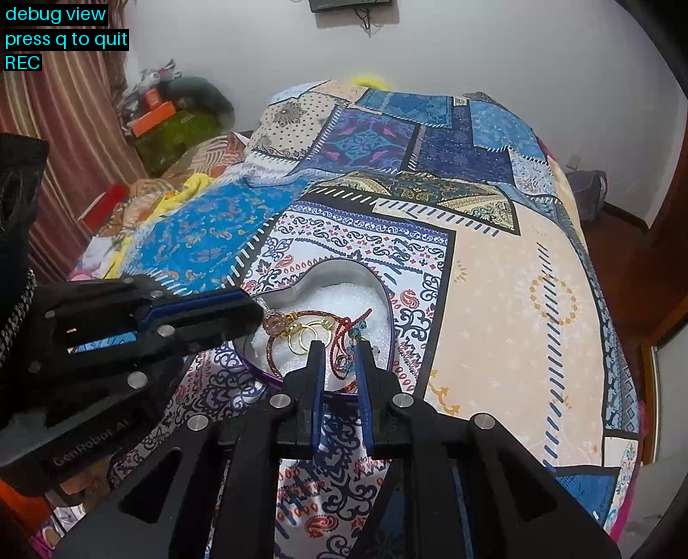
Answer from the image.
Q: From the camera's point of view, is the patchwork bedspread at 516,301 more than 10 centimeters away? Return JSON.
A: {"result": true}
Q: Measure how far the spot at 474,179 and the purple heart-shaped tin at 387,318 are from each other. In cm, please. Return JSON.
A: {"result_cm": 37.4}
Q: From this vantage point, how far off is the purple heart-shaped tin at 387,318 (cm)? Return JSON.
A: {"result_cm": 15.4}
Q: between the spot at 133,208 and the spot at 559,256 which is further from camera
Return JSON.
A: {"result": "spot at 133,208"}
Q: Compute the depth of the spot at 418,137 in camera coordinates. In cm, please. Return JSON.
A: {"result_cm": 49.5}
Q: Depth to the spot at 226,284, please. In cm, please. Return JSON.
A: {"result_cm": 22.9}
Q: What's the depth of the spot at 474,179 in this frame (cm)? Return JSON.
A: {"result_cm": 38.8}
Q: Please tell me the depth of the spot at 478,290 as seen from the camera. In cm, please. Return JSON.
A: {"result_cm": 19.5}
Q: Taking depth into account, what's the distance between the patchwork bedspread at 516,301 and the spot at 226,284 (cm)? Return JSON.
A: {"result_cm": 25.4}
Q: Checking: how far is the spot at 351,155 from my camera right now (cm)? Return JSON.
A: {"result_cm": 46.9}
